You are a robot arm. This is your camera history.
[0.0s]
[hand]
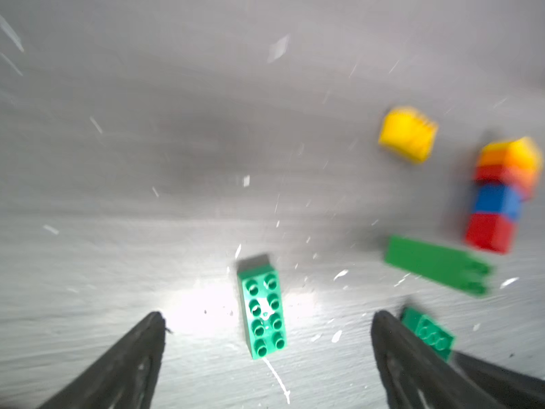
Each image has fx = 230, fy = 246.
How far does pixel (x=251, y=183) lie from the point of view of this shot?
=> Around 19.7 centimetres.
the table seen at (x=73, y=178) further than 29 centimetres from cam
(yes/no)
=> No.
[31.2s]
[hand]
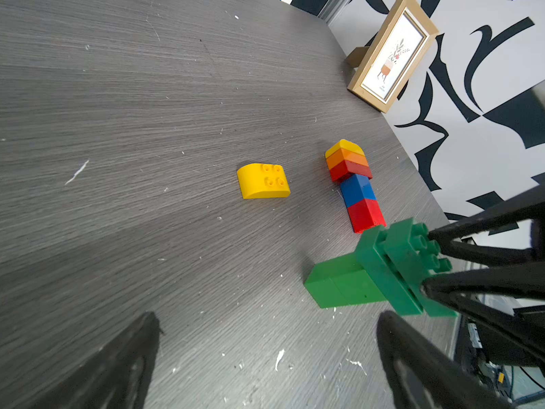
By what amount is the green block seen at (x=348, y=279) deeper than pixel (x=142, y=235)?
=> Around 3.2 centimetres.
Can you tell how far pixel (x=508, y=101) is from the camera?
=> Around 53.1 centimetres.
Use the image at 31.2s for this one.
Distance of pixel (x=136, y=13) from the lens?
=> Around 25.4 centimetres.
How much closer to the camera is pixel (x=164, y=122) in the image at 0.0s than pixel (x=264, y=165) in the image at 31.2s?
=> 8.2 centimetres.
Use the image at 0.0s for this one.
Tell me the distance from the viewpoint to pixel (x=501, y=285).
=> Around 34.2 centimetres.
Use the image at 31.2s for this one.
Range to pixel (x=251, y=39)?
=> Around 38.5 centimetres.
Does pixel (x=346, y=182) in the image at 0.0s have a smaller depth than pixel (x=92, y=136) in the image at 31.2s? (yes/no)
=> No.
